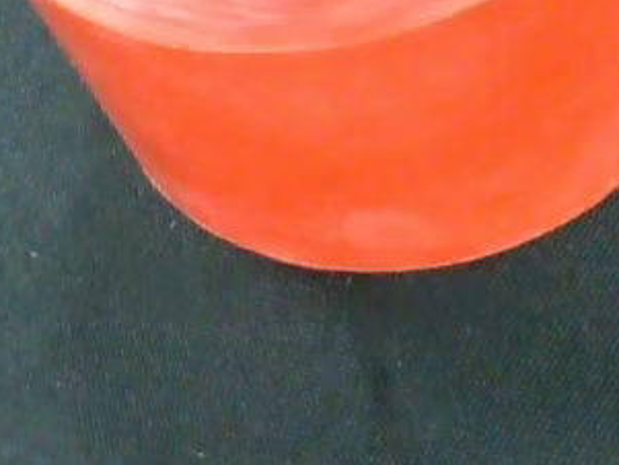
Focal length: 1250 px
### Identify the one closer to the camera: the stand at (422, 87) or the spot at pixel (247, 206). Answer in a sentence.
The stand at (422, 87) is the nearer one.

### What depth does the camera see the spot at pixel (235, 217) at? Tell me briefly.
16.4 cm, roughly.

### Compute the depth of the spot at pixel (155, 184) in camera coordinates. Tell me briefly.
18.2 cm.

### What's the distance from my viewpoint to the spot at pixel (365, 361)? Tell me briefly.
Depth: 16.3 cm.

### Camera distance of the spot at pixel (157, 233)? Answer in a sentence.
The spot at pixel (157, 233) sits about 17.9 cm away.

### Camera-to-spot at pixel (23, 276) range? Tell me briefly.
Depth: 18.1 cm.

